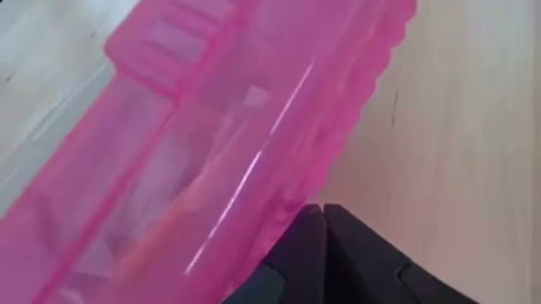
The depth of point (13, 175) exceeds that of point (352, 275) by 0.219 meters.
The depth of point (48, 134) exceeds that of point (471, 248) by 0.111 meters.
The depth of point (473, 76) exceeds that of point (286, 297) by 0.198 meters.
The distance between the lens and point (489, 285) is 0.190 meters.
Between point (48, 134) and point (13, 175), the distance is 0.036 meters.
